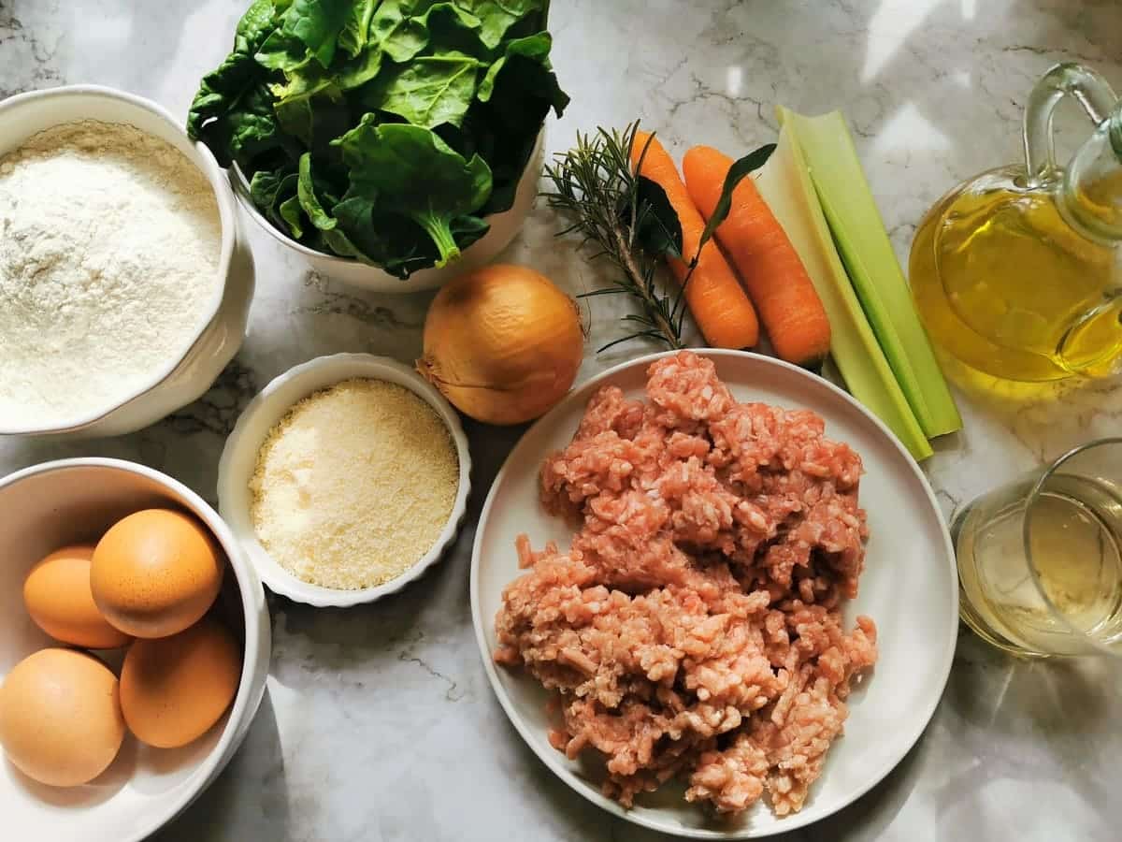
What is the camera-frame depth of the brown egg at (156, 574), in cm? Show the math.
Opposite edges: (89, 573), (222, 573)
Physical size parallel to the image plane ~ 5.2 cm
Apparent size = 222 - 89 = 133 px
Focal length ~ 890 px
Depth = focal length * physical size / apparent size = 890 * 5.2 / 133 = 34.8 cm
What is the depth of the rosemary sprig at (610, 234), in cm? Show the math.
Opposite edges: (597, 127), (672, 348)
Physical size parallel to the image plane ~ 11.4 cm
Apparent size = sqrt((672 - 597)**2 + (348 - 127)**2) = 233 px
Depth = focal length * physical size / apparent size = 890 * 11.4 / 233 = 43.5 cm
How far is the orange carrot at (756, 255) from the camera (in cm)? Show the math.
Opposite edges: (701, 145), (818, 362)
Physical size parallel to the image plane ~ 12.2 cm
Apparent size = sqrt((818 - 701)**2 + (362 - 145)**2) = 247 px
Depth = focal length * physical size / apparent size = 890 * 12.2 / 247 = 44.0 cm
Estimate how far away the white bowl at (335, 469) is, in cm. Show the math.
Opposite edges: (343, 353), (343, 608)
Physical size parallel to the image plane ~ 11.8 cm
Apparent size = 608 - 353 = 255 px
Depth = focal length * physical size / apparent size = 890 * 11.8 / 255 = 41.2 cm
